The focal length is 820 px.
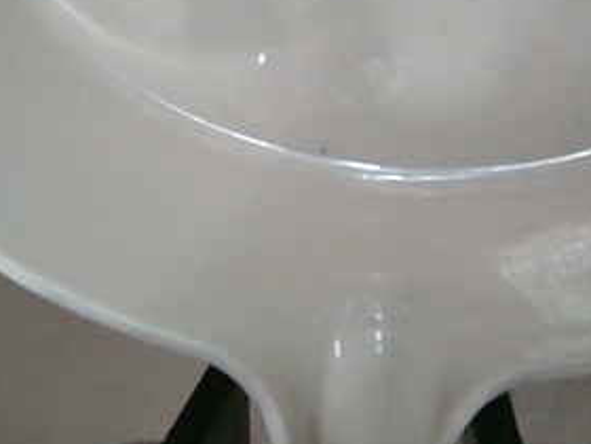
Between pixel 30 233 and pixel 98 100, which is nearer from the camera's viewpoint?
pixel 30 233

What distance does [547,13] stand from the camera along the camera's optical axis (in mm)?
170

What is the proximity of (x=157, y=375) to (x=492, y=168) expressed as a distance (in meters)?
0.10

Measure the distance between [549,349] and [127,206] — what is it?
0.08m

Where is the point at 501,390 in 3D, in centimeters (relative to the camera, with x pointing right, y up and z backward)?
(3.5, -2.8, -13.7)

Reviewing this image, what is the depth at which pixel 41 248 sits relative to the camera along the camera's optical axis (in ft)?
0.49

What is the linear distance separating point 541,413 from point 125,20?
138 mm

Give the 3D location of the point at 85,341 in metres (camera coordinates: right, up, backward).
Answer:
(-0.054, -0.030, -0.227)

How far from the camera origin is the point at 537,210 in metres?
0.17

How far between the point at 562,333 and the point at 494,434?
22 mm

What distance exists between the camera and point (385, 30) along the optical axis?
0.18m

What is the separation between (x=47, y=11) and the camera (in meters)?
0.18

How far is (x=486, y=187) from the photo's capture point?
178 mm

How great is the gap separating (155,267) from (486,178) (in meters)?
0.07

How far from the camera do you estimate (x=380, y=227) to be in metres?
0.17

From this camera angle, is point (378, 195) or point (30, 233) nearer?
point (30, 233)

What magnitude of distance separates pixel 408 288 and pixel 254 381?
0.118ft

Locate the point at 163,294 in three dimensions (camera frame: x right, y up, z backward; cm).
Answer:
(-2.3, -1.2, -15.1)

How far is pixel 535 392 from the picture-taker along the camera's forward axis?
204 mm

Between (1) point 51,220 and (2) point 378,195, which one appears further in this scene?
(2) point 378,195

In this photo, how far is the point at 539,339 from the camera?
142mm
